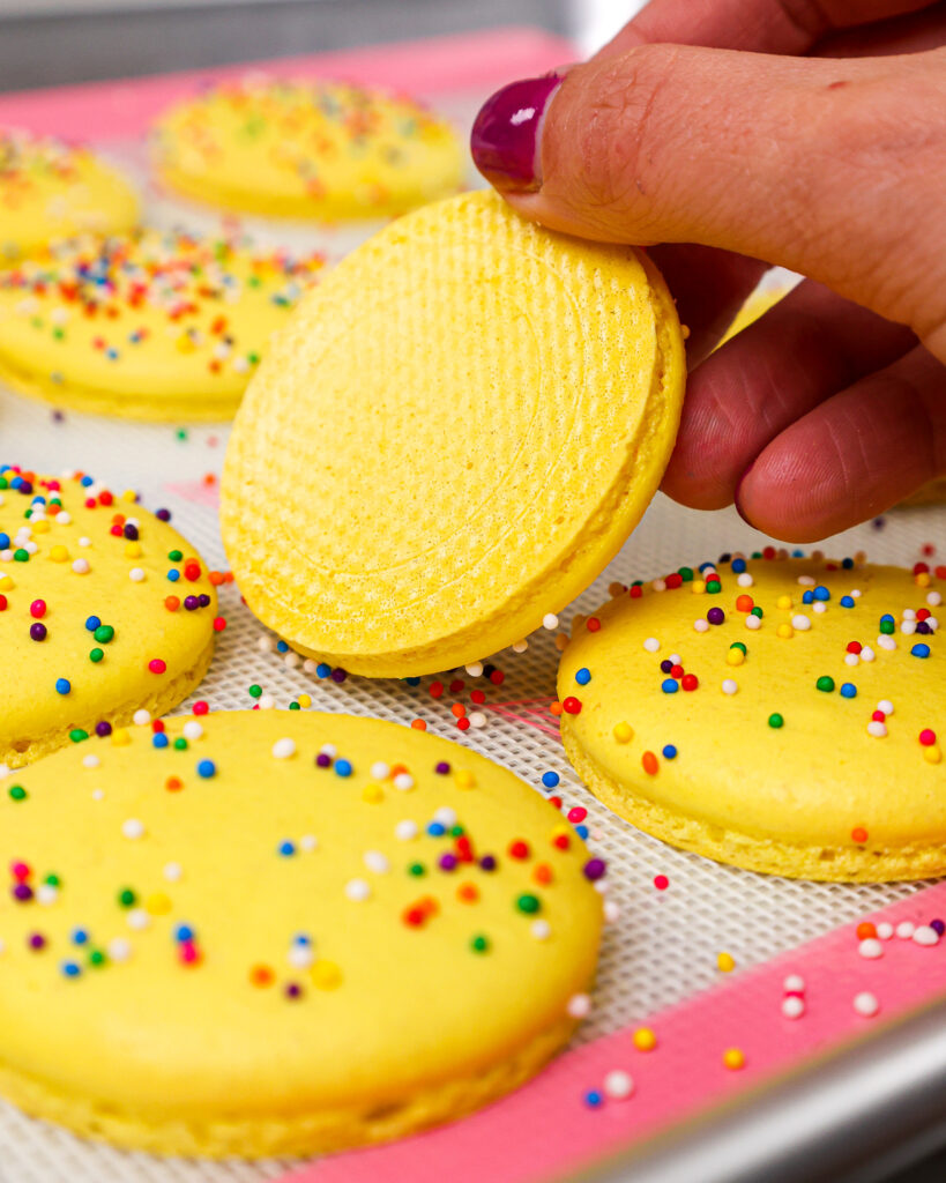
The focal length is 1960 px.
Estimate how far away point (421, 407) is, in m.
0.182
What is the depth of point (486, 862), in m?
0.155
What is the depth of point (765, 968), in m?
0.160
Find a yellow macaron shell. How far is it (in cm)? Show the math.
Location: (452, 438)
Opposite edges: (278, 630), (623, 250)
Apparent size = √((623 − 278)² + (630 − 250)²) = 513 px
Real size ≈ 4.7 cm
Depth = focal length × real size ÷ apparent size = 1960 × 4.7 ÷ 513 = 18.0 cm
